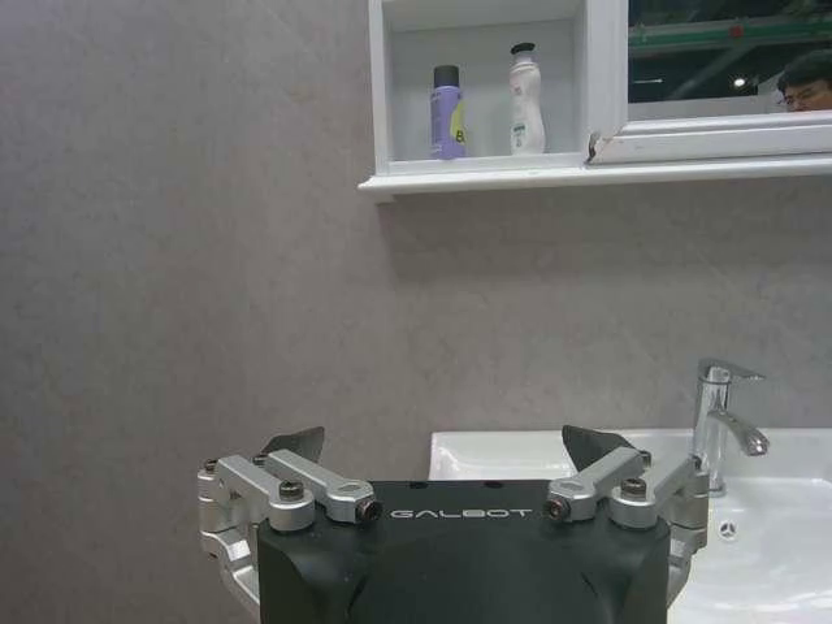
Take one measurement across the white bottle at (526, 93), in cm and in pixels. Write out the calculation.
Actual size ≈ 14.3 cm
Edge pixels: (526, 43), (528, 153)
Size in the image = √((528 - 526)² + (153 - 43)²) = 110 px
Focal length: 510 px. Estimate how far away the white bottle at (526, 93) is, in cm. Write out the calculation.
Distance from the camera = focal length × actual size / size in the image = 510 × 14.3 / 110 = 66.3 cm
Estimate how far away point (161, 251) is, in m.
0.805
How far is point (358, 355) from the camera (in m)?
0.799
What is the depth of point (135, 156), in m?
0.791
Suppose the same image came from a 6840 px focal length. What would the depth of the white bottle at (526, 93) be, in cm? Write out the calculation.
Distance from the camera = focal length × actual size / size in the image = 6840 × 14.3 / 110 = 889.2 cm
